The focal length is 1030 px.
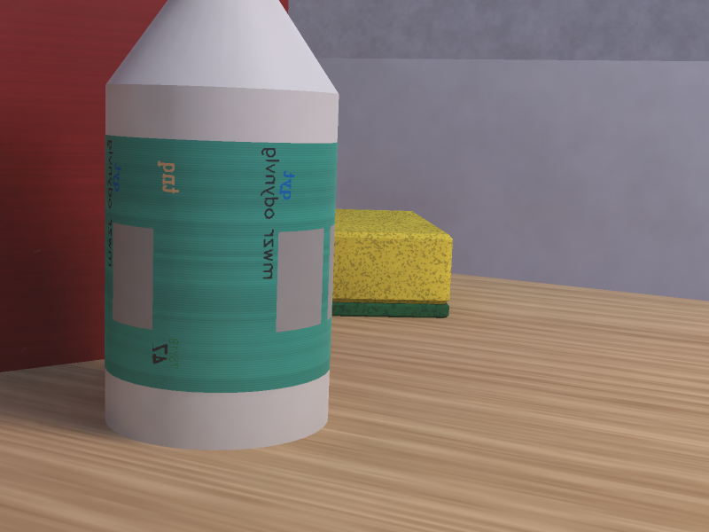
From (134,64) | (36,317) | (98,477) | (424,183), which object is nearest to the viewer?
(98,477)

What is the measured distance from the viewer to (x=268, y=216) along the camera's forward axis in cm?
25.6

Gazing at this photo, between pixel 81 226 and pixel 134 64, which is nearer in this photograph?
pixel 134 64

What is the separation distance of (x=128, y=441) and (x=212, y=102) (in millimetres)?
90

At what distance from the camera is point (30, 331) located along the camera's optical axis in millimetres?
334

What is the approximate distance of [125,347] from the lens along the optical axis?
26.5cm

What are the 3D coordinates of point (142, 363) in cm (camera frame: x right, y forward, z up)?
(-5.4, 26.2, -2.5)

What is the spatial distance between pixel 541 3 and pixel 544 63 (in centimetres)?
210.2

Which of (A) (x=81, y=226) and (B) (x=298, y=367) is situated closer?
(B) (x=298, y=367)

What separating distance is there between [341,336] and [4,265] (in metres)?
0.133

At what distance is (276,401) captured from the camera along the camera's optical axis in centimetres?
26.5

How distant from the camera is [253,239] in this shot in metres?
0.255

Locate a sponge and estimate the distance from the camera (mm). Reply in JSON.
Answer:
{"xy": [390, 265], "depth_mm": 440}

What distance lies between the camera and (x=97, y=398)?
30.4 cm

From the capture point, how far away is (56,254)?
33.6 centimetres

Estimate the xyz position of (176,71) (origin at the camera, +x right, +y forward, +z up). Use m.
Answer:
(-0.043, 0.251, 0.047)

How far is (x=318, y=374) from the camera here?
277 millimetres

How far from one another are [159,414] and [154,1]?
15.3cm
